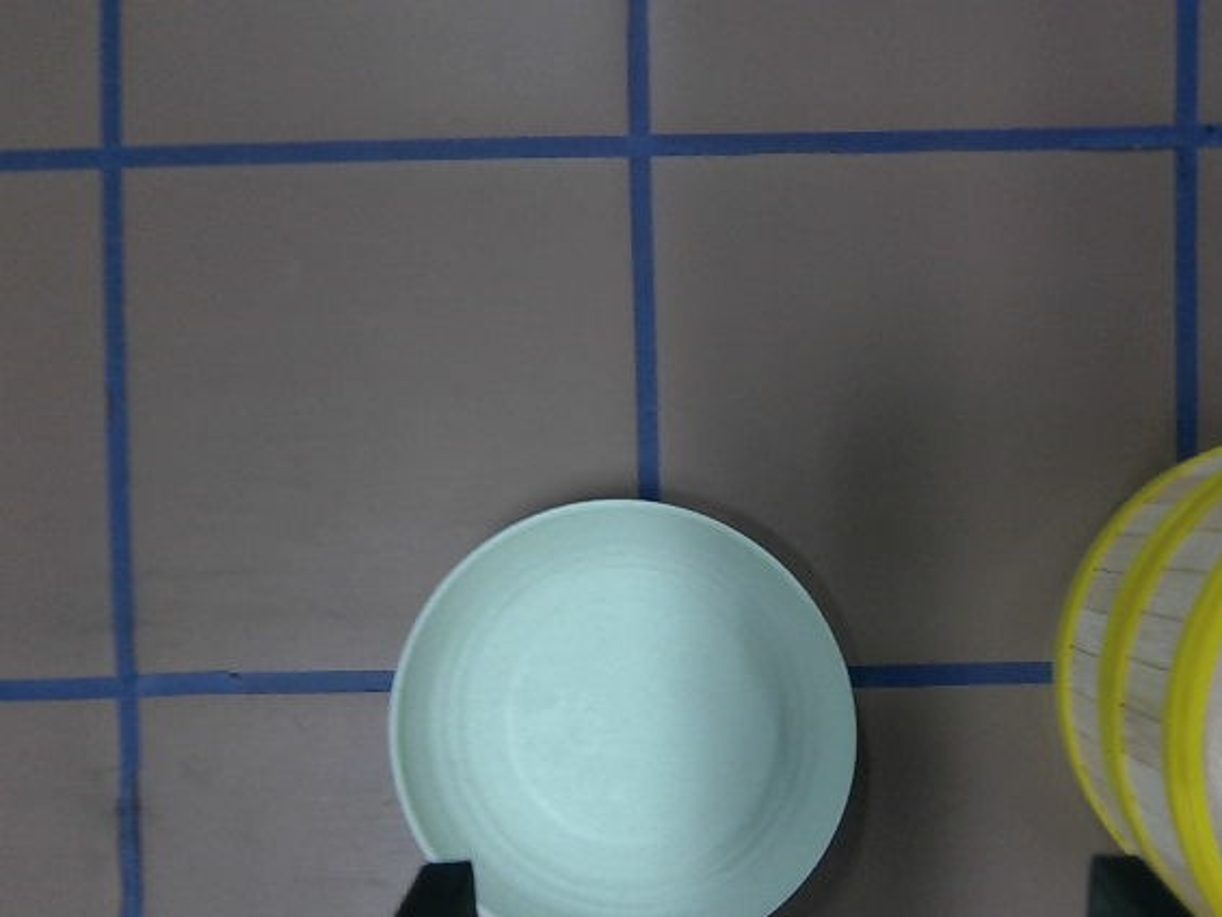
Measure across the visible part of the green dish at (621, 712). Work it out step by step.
Real size ~ 20.4 cm
Opposite edges: (465, 559), (783, 901)
Size in the image = sqrt((783 - 465)**2 + (901 - 559)**2) = 467 px
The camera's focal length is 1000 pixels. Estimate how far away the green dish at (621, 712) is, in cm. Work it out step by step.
Distance from the camera = focal length * real size / size in the image = 1000 * 20.4 / 467 = 43.7 cm
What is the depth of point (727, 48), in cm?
45.8
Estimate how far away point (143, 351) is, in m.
0.464
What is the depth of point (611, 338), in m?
0.459
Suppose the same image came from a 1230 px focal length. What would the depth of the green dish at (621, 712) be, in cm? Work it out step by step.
Distance from the camera = focal length * real size / size in the image = 1230 * 20.4 / 467 = 53.7 cm
